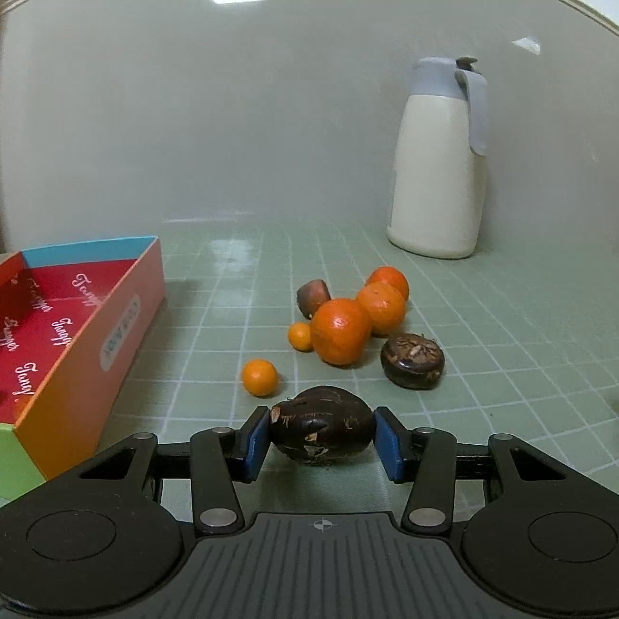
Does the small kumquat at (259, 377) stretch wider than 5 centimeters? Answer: No
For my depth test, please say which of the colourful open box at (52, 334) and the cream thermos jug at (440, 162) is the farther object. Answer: The cream thermos jug
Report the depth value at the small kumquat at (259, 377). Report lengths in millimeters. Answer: Approx. 197 millimeters
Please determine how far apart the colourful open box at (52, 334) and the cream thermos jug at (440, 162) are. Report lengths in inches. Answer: Approx. 17.5 inches
